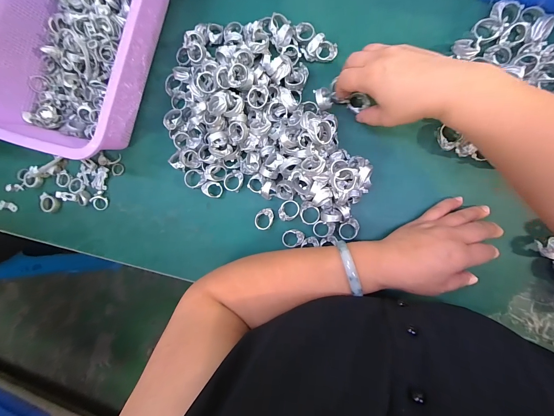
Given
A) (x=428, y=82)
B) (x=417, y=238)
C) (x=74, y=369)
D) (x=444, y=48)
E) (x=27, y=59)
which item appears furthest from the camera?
(x=74, y=369)

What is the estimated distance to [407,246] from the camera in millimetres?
267

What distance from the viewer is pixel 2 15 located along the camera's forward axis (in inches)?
13.03

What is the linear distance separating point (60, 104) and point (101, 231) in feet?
0.67

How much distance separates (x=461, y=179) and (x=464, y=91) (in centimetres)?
12.6

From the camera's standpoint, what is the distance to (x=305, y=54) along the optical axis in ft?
1.09

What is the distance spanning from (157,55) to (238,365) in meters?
0.42

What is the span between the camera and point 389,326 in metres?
0.21

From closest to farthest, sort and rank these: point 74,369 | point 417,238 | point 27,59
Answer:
point 417,238 < point 27,59 < point 74,369

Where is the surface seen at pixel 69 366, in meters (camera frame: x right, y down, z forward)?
(-0.966, 0.737, 1.177)

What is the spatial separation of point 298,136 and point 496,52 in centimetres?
25.0

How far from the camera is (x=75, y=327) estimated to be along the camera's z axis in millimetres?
1248

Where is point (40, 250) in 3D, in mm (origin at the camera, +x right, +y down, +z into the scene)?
(-721, 129, 772)

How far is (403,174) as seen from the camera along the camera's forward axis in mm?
316

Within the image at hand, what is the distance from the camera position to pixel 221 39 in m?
0.35

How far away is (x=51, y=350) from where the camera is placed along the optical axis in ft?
4.00

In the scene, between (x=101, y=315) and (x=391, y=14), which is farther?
(x=101, y=315)

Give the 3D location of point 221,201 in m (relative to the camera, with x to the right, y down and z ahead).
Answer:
(-0.079, -0.009, 0.356)

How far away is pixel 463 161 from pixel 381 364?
0.26 meters

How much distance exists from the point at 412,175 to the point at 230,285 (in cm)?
25.5

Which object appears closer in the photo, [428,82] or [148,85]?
[428,82]

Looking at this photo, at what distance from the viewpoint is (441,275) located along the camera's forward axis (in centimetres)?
25.8
